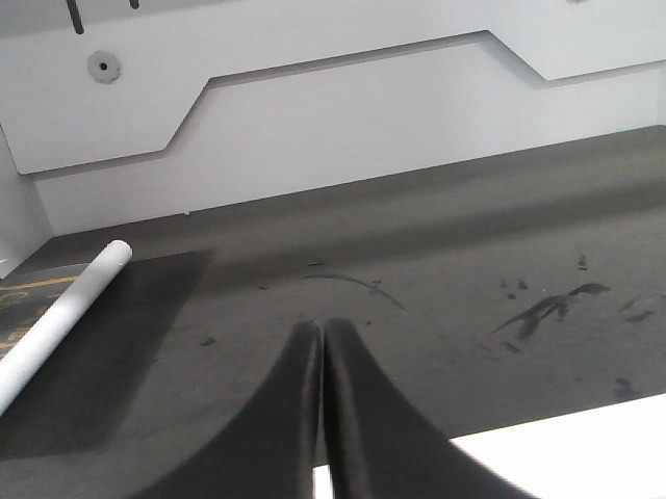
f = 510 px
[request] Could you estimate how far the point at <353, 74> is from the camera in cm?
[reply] Approx. 94.2 centimetres
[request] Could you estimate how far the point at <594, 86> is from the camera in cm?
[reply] Approx. 100.3 centimetres
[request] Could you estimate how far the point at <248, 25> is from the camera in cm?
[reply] Approx. 87.8 centimetres
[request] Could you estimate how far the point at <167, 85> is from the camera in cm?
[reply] Approx. 89.5 centimetres
